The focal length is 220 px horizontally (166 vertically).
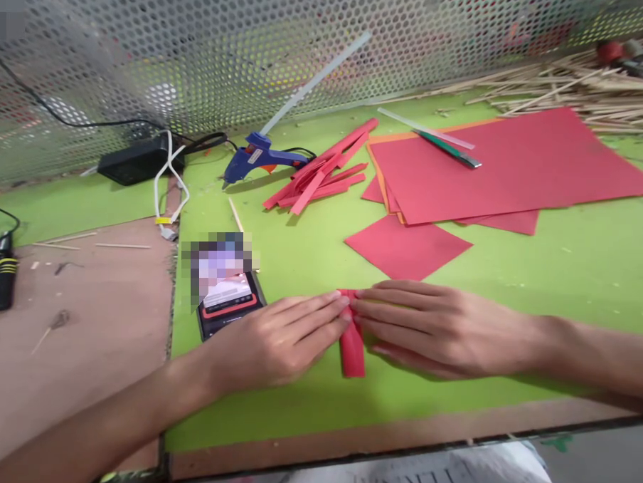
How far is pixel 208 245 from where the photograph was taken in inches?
11.81

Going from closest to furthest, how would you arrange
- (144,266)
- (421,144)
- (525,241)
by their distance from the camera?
(525,241) < (144,266) < (421,144)

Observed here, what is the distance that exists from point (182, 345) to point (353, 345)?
0.19m

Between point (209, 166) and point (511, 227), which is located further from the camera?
point (209, 166)

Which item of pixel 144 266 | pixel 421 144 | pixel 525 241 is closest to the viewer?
pixel 525 241

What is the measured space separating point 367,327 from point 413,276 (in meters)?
0.09

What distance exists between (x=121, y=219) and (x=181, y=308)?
26.5 cm

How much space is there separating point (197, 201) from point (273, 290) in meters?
0.23

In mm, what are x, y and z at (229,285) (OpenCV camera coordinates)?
(-112, 70, 264)

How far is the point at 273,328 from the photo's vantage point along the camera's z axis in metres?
0.19

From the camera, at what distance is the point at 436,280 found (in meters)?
0.26

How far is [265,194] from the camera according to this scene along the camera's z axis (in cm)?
35.1

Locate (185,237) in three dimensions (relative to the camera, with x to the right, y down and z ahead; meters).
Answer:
(-0.196, -0.007, 0.312)

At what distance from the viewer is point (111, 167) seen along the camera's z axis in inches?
14.34

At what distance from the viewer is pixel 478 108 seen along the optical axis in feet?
1.32

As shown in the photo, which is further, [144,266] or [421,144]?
[421,144]

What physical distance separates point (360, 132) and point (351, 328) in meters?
0.39

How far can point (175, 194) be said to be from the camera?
0.38 meters

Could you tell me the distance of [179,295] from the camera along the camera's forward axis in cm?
27.6

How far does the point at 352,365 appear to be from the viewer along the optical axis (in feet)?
0.70

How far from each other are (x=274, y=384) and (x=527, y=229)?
0.35m

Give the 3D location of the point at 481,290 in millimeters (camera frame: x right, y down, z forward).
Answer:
(169, 69, 248)
